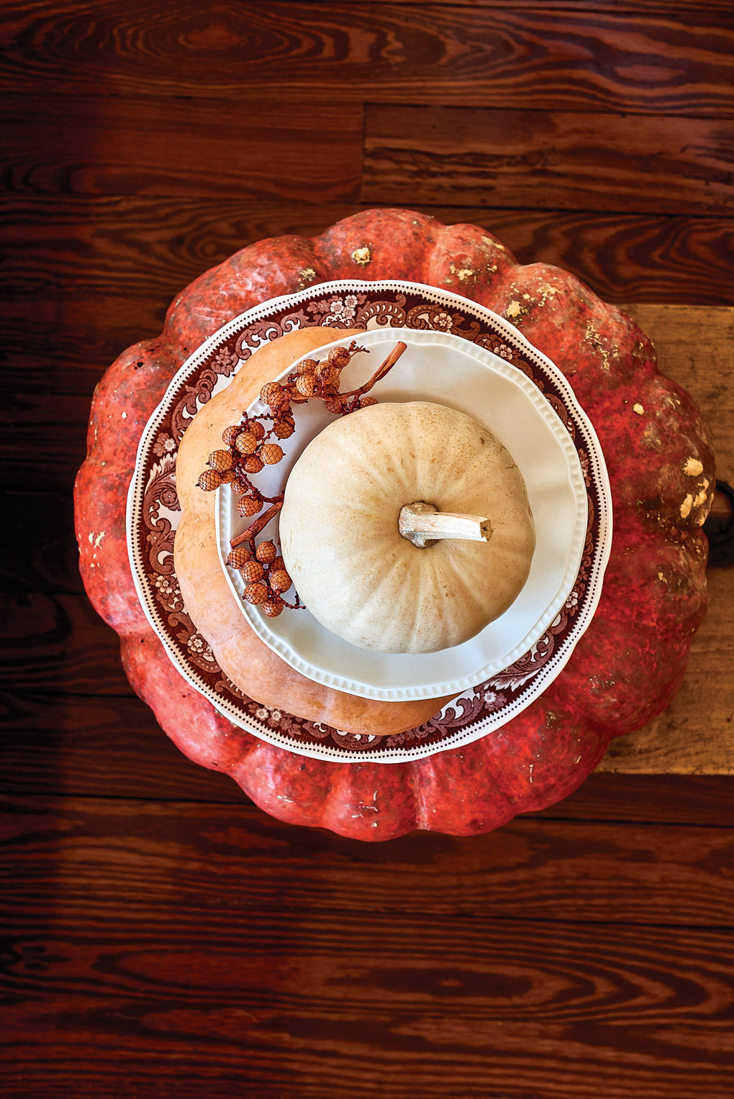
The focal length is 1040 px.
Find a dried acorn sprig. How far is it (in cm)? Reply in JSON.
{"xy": [269, 452], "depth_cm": 49.7}
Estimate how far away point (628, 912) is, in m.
0.877
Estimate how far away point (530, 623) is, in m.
0.539
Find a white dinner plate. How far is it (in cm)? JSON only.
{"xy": [543, 484], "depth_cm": 54.8}
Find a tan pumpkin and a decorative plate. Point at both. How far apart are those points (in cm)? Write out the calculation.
Tan pumpkin: at (216, 589), depth ≈ 55.3 cm
Decorative plate: at (164, 514), depth ≈ 62.4 cm
Gap in the image plane ≈ 6.0 cm
Depth gap = 62.4 - 55.3 = 7.1 cm
Straight-line distance = √(gap in the image plane² + depth gap²) = √(6.0² + 7.1²) = 9.3 cm
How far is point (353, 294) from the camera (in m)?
0.604
